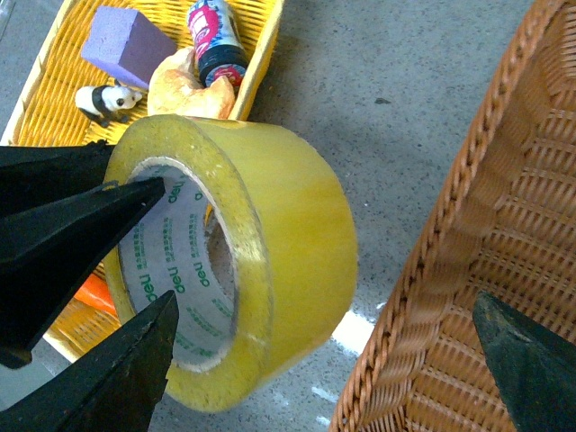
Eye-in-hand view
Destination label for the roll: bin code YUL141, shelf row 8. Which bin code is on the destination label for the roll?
YUL141

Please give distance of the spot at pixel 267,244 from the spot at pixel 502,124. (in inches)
Approximately 7.3 inches.

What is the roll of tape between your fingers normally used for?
It's normally used for sealing packages or sticking things together.

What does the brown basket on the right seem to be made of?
Woven wicker or something similar

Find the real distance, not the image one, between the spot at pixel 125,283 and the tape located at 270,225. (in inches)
roughly 3.7 inches

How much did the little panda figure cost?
I can't tell its price from the photo.

